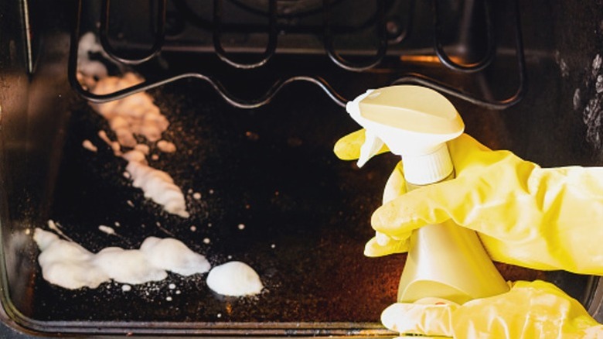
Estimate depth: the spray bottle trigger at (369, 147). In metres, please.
1.112 m
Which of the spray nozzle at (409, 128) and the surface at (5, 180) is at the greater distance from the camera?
the surface at (5, 180)
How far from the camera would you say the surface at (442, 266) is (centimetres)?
112.3 cm
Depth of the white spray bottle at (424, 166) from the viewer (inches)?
43.4 in
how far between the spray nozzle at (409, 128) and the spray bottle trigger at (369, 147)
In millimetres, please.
76 mm
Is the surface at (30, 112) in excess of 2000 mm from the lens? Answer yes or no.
no
